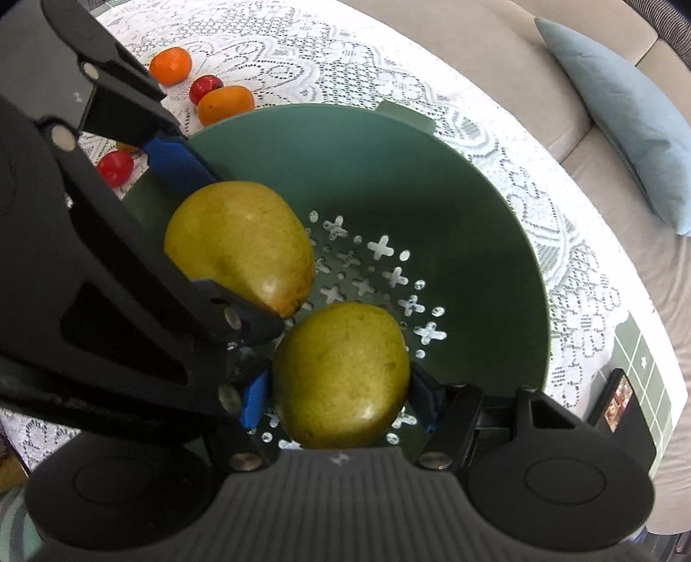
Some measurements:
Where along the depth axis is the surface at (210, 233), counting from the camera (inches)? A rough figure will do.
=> 4
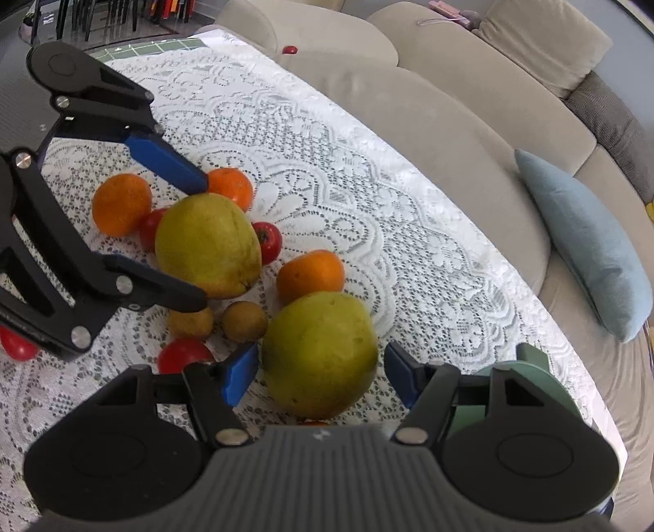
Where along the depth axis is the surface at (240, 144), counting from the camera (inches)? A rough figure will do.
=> 12
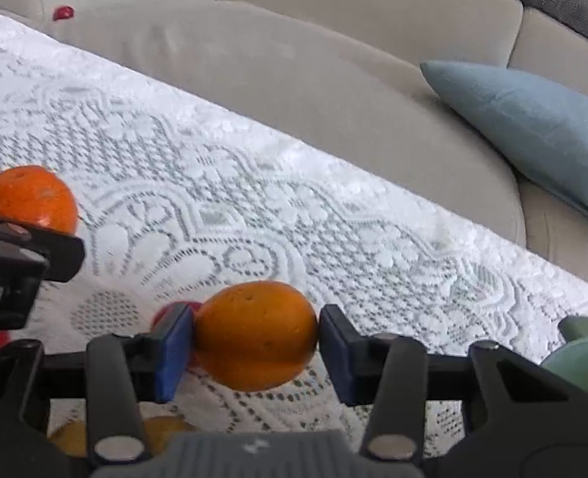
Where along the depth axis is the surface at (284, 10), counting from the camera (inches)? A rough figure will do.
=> 41
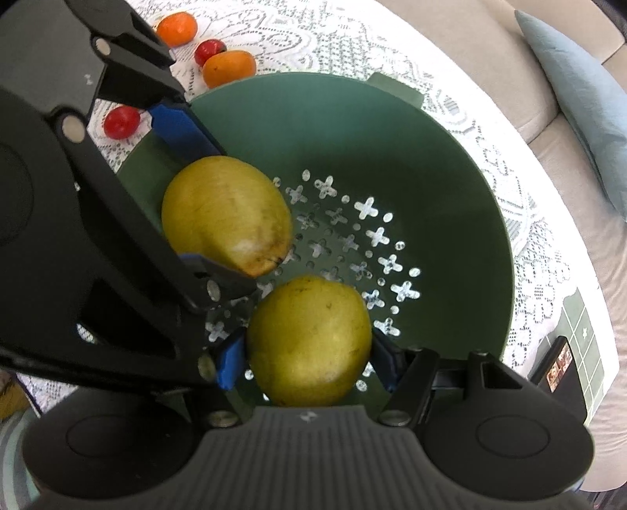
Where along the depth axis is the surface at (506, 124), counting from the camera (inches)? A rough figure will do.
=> 11
